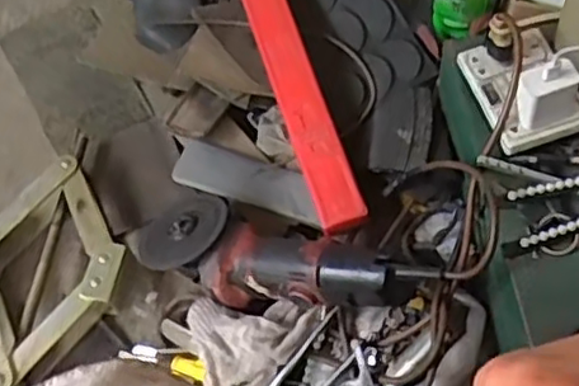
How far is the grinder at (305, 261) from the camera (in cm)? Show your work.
Opposite edges: (146, 224), (395, 305)
Actual size ≈ 24.8 cm
Size in pixels = √((395 − 146)² + (305 − 224)²) = 262 px
Focal length ≈ 770 px
Distance from the camera = focal length × actual size / size in pixels = 770 × 24.8 / 262 = 72.9 cm
